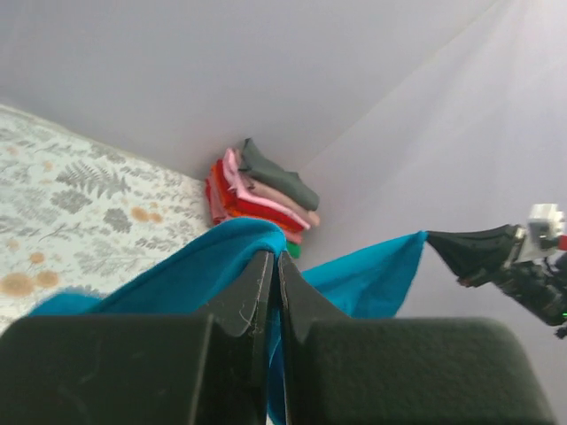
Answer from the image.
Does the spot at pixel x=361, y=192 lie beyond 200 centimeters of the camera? no
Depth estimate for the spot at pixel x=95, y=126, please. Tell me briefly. 78.7 centimeters from the camera.
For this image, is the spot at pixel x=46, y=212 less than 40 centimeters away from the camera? no
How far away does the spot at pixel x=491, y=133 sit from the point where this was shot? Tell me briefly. Around 83.9 centimeters.
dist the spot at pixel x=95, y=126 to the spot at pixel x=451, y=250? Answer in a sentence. I get 76.9 centimeters.
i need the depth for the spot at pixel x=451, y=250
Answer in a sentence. I'd estimate 50.3 centimeters.
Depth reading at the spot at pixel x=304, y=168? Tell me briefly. 117.6 centimeters or so.
